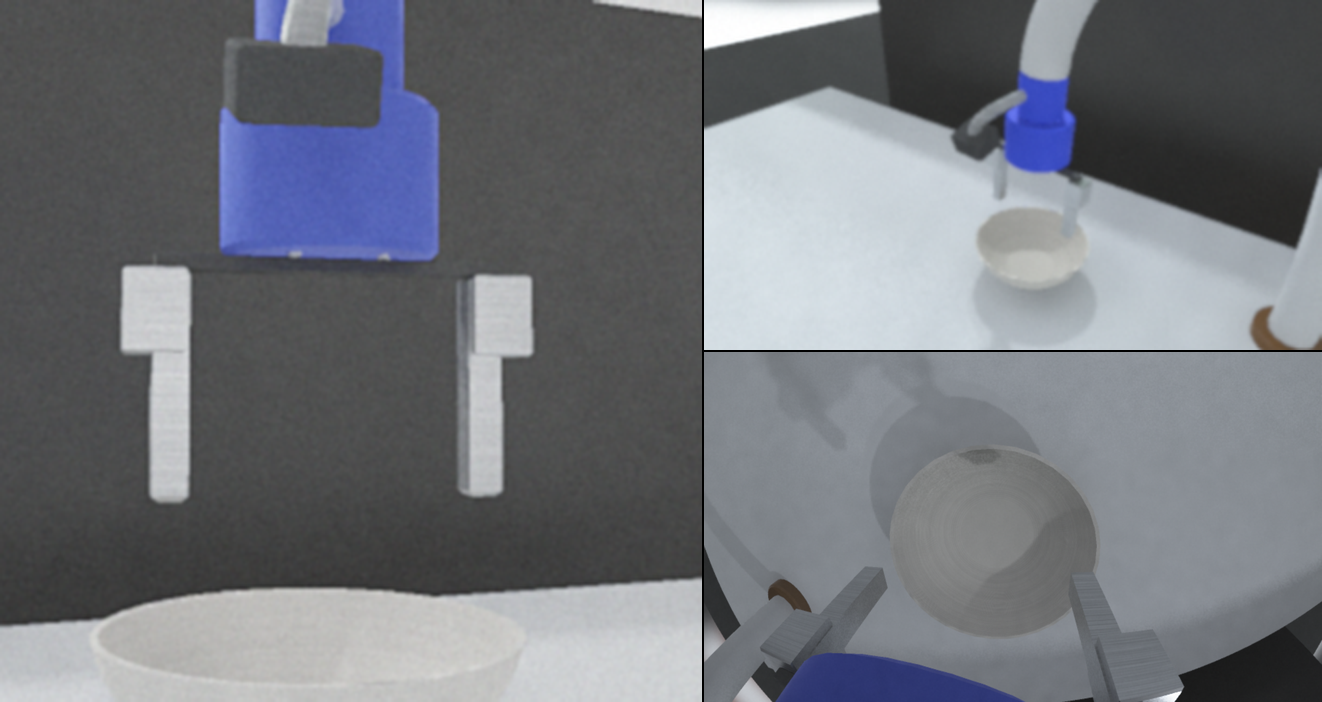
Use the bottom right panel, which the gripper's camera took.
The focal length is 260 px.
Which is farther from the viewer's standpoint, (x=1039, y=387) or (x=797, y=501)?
(x=797, y=501)

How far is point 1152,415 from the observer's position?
0.203 metres

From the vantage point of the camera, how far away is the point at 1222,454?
21.0 cm

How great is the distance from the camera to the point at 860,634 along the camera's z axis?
302mm

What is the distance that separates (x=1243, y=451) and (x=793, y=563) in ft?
1.924

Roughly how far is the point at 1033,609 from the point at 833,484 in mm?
246

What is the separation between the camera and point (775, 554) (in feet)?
0.874

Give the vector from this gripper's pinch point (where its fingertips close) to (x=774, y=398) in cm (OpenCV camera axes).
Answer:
(-27.0, -18.8, 5.2)

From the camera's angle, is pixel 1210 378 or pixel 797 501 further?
pixel 797 501

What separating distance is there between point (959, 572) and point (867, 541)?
0.110m

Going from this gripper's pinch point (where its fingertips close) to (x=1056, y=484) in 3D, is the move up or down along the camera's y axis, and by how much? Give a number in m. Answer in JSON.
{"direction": "up", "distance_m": 0.064}

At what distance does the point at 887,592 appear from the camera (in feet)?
0.898

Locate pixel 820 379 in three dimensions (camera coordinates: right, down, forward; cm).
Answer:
(-20.5, -15.8, 19.3)

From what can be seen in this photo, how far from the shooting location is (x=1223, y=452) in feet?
0.685

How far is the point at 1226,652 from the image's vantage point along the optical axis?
0.310m

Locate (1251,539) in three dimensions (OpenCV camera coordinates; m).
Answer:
(0.314, 0.017, 0.241)

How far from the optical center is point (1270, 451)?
202 mm

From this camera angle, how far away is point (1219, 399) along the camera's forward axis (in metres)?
0.190

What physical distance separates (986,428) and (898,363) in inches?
4.27

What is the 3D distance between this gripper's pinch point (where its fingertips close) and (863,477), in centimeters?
17.4

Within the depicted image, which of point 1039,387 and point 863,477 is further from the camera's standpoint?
point 863,477

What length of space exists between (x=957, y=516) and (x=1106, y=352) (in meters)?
0.204

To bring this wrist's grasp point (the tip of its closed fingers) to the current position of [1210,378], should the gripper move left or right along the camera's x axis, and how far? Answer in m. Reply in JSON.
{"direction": "right", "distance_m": 0.227}

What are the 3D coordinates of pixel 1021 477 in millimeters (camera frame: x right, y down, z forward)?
(7, -41, 210)

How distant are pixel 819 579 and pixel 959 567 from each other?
20.8 cm
